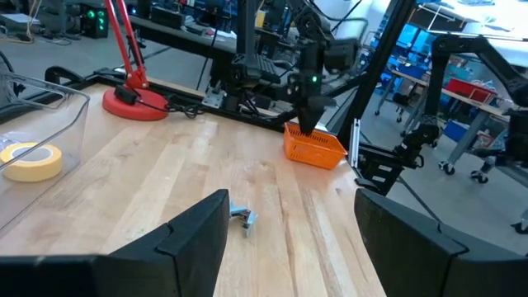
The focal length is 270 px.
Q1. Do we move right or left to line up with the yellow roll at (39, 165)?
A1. I'd say left.

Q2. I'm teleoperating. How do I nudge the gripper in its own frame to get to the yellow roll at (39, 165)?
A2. It's 31.3 centimetres left, 8.2 centimetres down and 22.6 centimetres forward in the gripper's frame.

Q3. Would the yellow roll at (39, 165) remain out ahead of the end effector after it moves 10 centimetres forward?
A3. Yes.

